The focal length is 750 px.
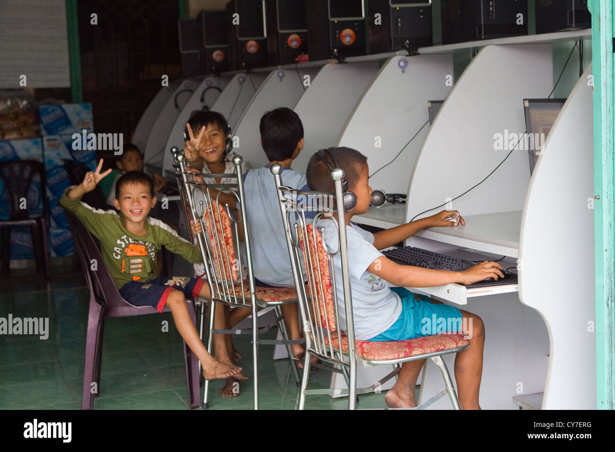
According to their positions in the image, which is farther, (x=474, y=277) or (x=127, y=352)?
(x=127, y=352)

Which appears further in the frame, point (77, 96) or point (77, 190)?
point (77, 96)

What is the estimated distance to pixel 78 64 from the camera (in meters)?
5.95

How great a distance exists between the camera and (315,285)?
1.81 metres

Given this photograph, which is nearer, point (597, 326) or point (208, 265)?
point (597, 326)

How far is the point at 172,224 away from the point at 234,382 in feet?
4.27

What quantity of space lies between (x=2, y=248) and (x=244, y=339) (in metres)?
2.49

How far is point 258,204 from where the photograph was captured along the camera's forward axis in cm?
250

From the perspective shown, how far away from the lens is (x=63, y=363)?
309 cm

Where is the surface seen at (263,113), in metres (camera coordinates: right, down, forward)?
(-0.23, -0.58, 3.86)

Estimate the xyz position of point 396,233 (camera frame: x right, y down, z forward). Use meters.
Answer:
(0.26, 0.02, 2.16)

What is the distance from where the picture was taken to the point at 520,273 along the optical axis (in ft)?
5.82

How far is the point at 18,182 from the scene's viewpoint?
16.8 feet

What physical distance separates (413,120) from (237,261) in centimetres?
90

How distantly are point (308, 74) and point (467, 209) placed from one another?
5.58 ft

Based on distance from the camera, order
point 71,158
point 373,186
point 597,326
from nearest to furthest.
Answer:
point 597,326
point 373,186
point 71,158

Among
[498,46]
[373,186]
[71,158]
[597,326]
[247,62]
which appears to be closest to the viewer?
[597,326]

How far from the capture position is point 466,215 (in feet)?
7.48

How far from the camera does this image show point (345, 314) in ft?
6.07

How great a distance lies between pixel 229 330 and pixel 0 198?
3.44 metres

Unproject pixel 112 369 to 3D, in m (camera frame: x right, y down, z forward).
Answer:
(-0.79, 0.58, 3.01)

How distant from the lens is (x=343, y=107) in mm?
3295

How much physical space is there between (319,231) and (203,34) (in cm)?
372
